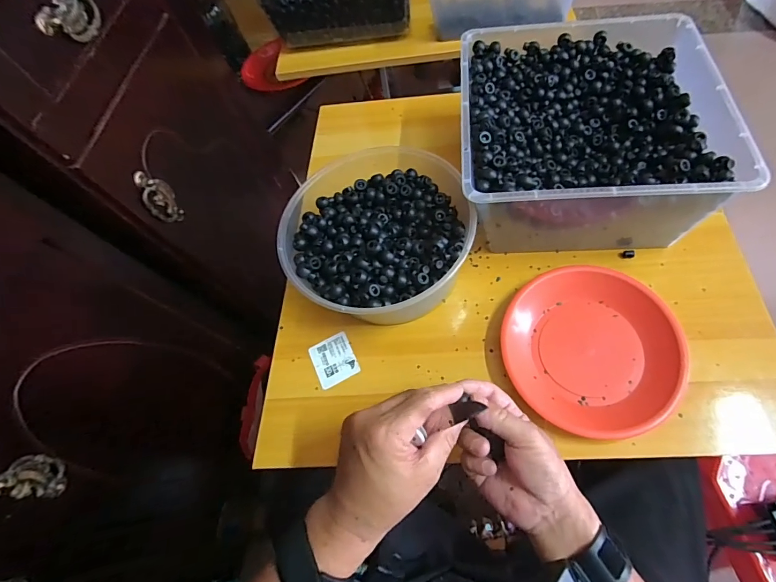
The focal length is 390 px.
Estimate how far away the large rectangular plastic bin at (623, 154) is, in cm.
51.1
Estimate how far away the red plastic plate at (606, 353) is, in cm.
46.1
